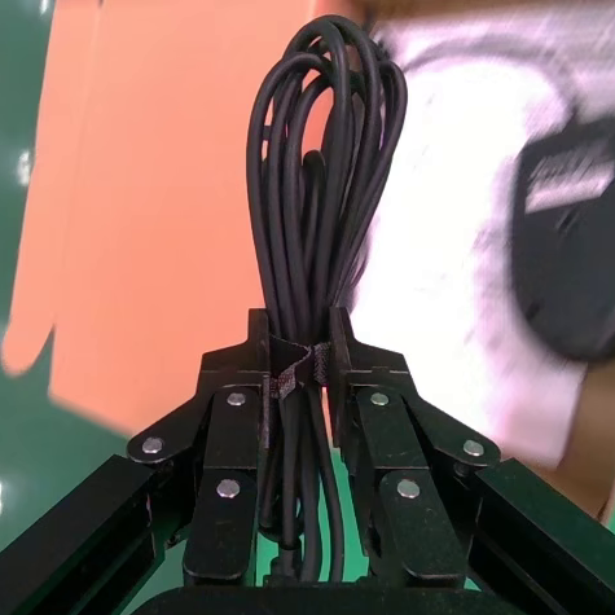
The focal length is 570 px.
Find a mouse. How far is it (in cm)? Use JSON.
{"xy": [588, 238], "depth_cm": 22.5}
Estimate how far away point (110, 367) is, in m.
0.376
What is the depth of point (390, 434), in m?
0.109
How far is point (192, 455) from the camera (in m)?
0.112
